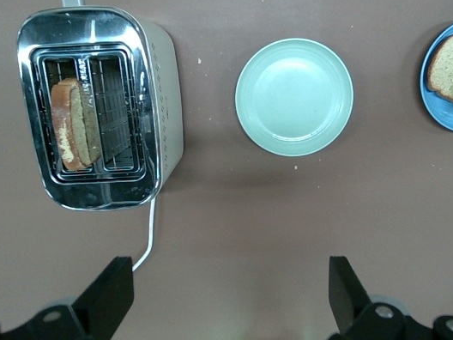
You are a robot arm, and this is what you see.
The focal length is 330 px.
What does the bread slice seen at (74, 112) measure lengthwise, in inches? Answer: 4.1
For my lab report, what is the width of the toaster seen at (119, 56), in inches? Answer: 8.3
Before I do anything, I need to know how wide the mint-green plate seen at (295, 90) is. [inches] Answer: 7.9
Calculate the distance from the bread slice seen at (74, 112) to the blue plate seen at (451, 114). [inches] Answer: 23.5
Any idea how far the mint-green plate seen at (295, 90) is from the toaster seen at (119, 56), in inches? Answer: 11.7
